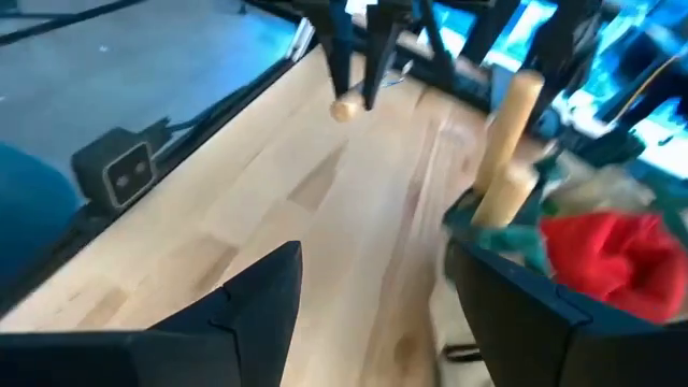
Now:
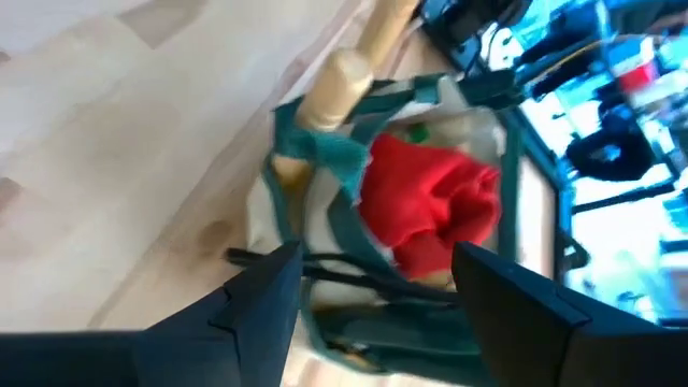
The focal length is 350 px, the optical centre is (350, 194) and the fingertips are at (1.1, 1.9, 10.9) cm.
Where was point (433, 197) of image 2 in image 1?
[609, 255]
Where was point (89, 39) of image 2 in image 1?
[275, 220]
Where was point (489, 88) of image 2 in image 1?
[605, 150]
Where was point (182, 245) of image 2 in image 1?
[383, 367]
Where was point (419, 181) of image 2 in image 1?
[589, 245]
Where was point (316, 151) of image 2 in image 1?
[507, 241]
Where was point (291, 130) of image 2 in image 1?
[481, 231]
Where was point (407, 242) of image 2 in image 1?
[609, 302]
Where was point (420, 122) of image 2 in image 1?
[546, 198]
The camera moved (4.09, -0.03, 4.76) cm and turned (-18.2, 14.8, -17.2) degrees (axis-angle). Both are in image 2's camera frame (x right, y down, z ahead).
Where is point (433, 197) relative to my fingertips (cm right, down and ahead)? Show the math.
Match in image 1: (609, 255)
Lens distortion: small
Without the rotation = (609, 255) rotated by (18.2, -14.8, 17.2) degrees = (476, 194)
Disparity in x = 476 - 433 = 43 px
Pixels from centre = 476 - 350 = 126 px
Depth = (focal length * move right - pixels from centre * move ahead) / disparity = (350 * 4.09 - 126 * 4.76) / 43 = (1431.5 - 599.76) / 43 = 831.74 / 43 = 19.3 cm
Right of the camera = (x - centre x) * depth / focal length = (433 - 350) * 19.3 / 350 = 4.6 cm
Down from the camera = (y - centre y) * depth / focal length = (197 - 194) * 19.3 / 350 = 0.2 cm
From the fingertips = (right, down, depth) - fingertips = (4.6, 0.2, 19.3) - (1.1, 1.9, 10.9) = (3.5, -1.7, 8.4) cm
Would the fingertips close on that exact spot? no
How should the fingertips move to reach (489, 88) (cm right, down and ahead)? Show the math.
Match in image 1: (605, 150)
Lens distortion: small, but there's too little parallax to triangulate reliably
Depth by eye ≈ 23.7 cm
Right of the camera = (x - centre x) * depth / focal length = (489 - 350) * 23.7 / 350 = 9.4 cm
Down from the camera = (y - centre y) * depth / focal length = (88 - 194) * 23.7 / 350 = -7.2 cm
From the fingertips = (right, down, depth) - fingertips = (9.4, -7.2, 23.7) - (1.1, 1.9, 10.9) = (8.3, -9.1, 12.8) cm
Would the fingertips close on that exact spot? no
